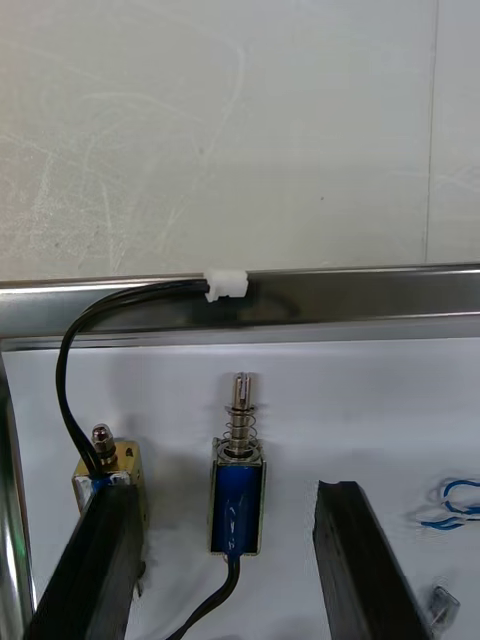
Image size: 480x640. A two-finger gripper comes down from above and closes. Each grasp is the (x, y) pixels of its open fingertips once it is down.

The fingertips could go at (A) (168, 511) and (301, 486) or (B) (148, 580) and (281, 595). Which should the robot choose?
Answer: A

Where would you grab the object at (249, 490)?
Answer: [[172, 490], [294, 490]]

